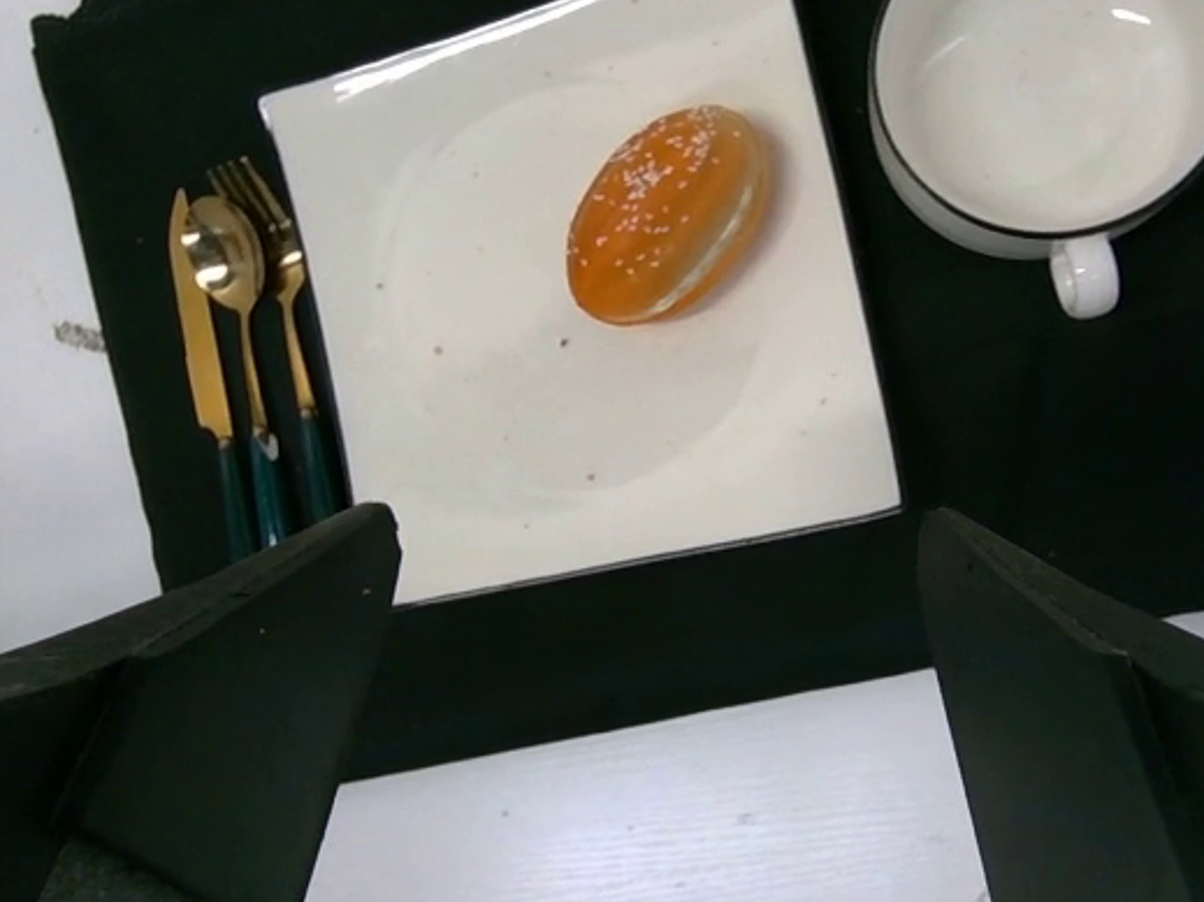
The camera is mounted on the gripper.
### When sorting by increasing size, is it an error if the white square plate located at column 541, row 441 comes later than the round bun?
No.

### Comparing the round bun with the white square plate located at column 541, row 441, is it an error to call the round bun the smaller one?
No.

